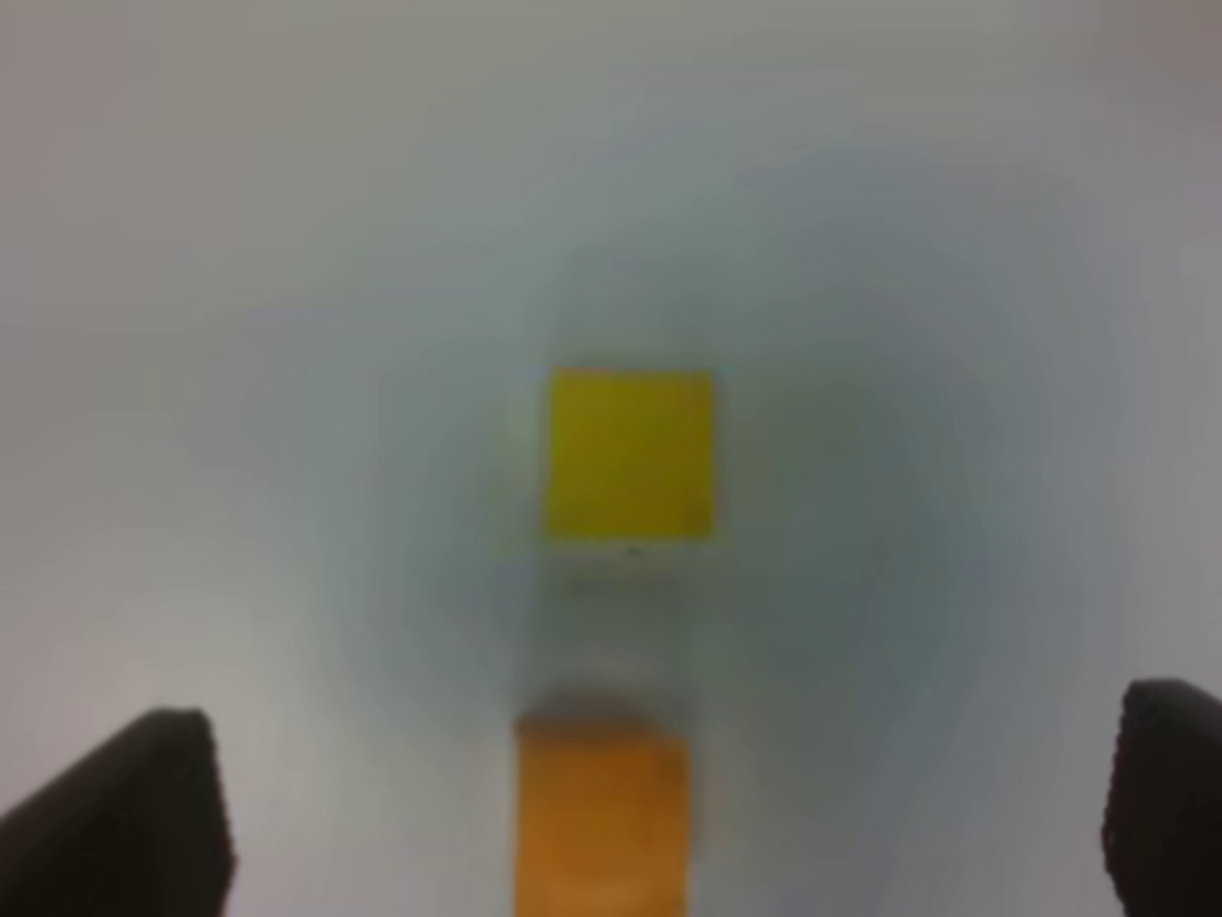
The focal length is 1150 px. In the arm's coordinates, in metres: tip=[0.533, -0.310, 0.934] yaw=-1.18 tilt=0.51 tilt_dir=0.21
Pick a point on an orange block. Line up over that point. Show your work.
Orange block: pixel (604, 791)
Going straight down, the gripper lands at: (555, 659)
Offset right in the image ≈ 0.009 m
Offset up in the image ≈ -0.028 m
Image right, in the arm's axes = (cos(yaw), sin(yaw)) = (cos(-1.18), sin(-1.18)) = (0.381, -0.925)
Image up, in the arm's axes = (-sin(yaw), cos(yaw)) = (0.925, 0.381)
Move = offset right · image right + offset up · image up = 0.009 · (0.381, -0.925) + (-0.028) · (0.925, 0.381) = (-0.022, -0.019) m
Target = tip + move = (0.533, -0.310) + (-0.022, -0.019) = (0.511, -0.329) m
Distance to move = √((-0.022)² + (-0.019)²) = 0.029 m
Already lined up (within 0.02 m)? 0.029 ≥ 0.02, so no
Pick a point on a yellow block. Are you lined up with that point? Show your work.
Yellow block: pixel (631, 449)
Going straight down, the gripper lands at: (555, 659)
Offset right in the image ≈ 0.016 m
Offset up in the image ≈ 0.051 m
Image right, in the arm's axes = (cos(yaw), sin(yaw)) = (cos(-1.18), sin(-1.18)) = (0.381, -0.925)
Image up, in the arm's axes = (-sin(yaw), cos(yaw)) = (0.925, 0.381)
Move = offset right · image right + offset up · image up = 0.016 · (0.381, -0.925) + 0.051 · (0.925, 0.381) = (0.053, 0.005) m
Target = tip + move = (0.533, -0.310) + (0.053, 0.005) = (0.586, -0.305) m
Distance to move = √(0.053² + 0.005²) = 0.053 m
Lined up (within 0.02 m)? 0.053 ≥ 0.02, so no
